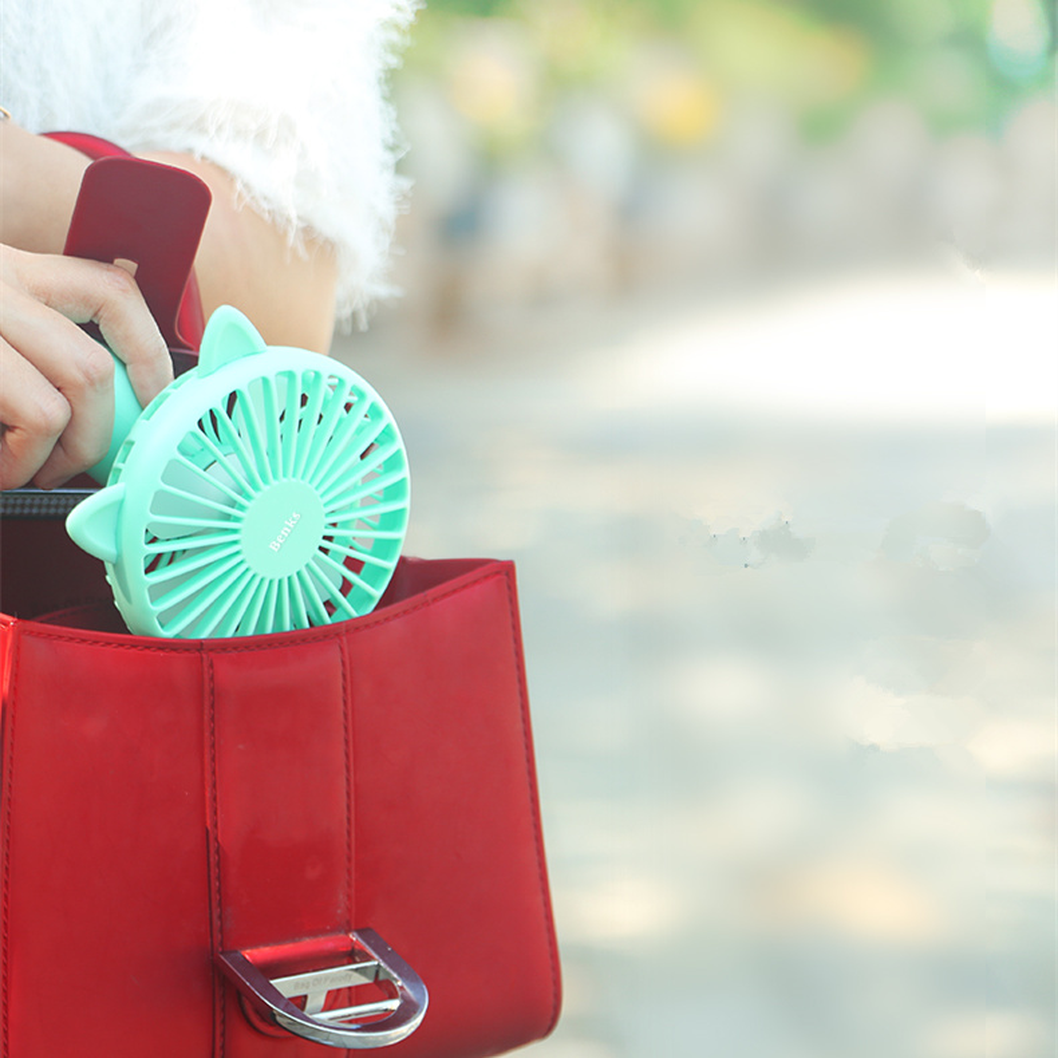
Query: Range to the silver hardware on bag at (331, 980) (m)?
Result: Maybe 0.524 metres.
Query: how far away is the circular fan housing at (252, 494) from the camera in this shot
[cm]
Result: Looks like 51.6 centimetres.
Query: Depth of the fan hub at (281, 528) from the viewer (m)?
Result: Somewhere near 0.526 metres.
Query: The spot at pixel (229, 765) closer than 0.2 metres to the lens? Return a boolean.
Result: False
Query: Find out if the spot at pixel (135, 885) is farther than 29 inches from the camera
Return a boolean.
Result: False
